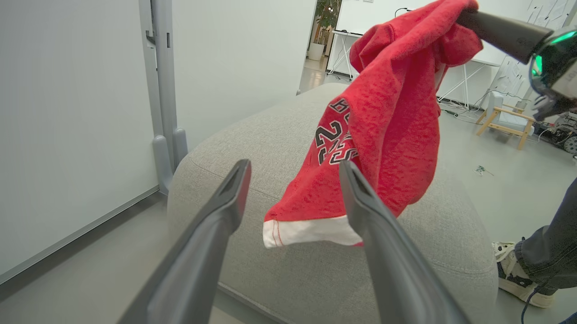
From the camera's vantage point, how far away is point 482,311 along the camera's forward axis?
0.255 meters

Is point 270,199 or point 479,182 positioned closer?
point 270,199

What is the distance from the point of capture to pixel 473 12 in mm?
167

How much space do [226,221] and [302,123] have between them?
439 mm

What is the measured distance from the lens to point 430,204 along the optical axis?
0.328 meters

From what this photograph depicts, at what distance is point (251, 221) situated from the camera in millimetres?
322

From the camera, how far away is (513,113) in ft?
6.012

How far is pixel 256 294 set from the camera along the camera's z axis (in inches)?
14.35

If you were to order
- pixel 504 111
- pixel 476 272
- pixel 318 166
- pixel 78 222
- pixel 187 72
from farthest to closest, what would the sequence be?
pixel 504 111 → pixel 187 72 → pixel 78 222 → pixel 476 272 → pixel 318 166

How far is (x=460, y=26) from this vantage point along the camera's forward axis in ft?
0.539

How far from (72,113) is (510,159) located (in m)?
2.635

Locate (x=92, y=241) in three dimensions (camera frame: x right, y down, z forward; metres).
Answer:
(-0.500, 0.224, 0.533)

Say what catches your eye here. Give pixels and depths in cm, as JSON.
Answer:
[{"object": "wooden chair", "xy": [504, 122], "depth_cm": 192.4}, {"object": "jersey", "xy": [383, 126], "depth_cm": 14.8}]

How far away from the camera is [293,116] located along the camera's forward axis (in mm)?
542

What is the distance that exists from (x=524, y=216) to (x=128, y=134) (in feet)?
5.831

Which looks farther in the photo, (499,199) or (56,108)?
(499,199)

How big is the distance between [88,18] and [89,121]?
192mm

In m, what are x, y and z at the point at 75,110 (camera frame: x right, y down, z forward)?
(-0.411, -0.084, 0.402)
